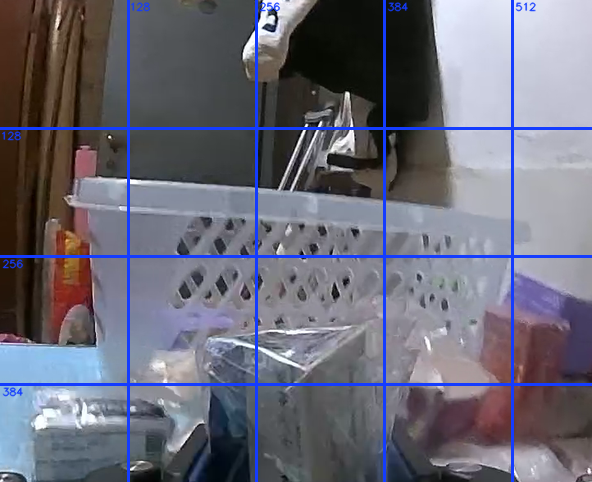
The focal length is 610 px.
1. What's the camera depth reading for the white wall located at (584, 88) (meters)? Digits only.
1.023
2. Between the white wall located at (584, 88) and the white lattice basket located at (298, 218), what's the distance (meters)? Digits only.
0.937
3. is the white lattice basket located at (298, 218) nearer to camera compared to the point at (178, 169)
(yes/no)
Yes.
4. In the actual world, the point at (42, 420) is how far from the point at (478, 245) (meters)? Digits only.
0.265
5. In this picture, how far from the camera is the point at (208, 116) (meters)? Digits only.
2.834
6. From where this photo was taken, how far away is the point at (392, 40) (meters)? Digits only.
1.478
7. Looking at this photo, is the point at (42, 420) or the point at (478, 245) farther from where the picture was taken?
point at (478, 245)
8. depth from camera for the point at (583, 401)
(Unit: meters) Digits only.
0.278
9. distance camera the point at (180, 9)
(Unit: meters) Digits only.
2.716
